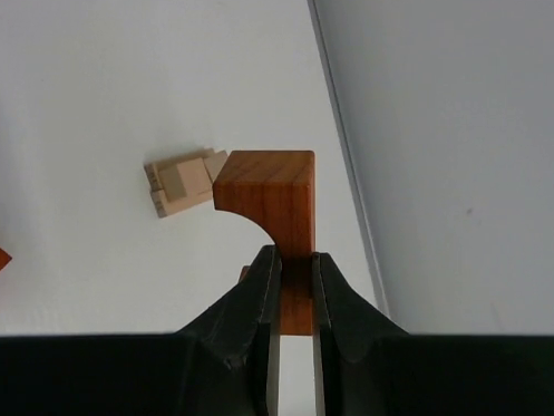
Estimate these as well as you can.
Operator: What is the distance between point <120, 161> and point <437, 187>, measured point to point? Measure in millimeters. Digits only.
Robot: 446
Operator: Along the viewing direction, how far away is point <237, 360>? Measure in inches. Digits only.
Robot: 2.5
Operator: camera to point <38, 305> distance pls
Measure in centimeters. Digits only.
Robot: 32.5
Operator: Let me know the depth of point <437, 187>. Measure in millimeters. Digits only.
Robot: 634
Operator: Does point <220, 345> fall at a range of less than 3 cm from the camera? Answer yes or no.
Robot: no
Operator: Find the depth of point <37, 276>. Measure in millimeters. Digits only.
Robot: 327
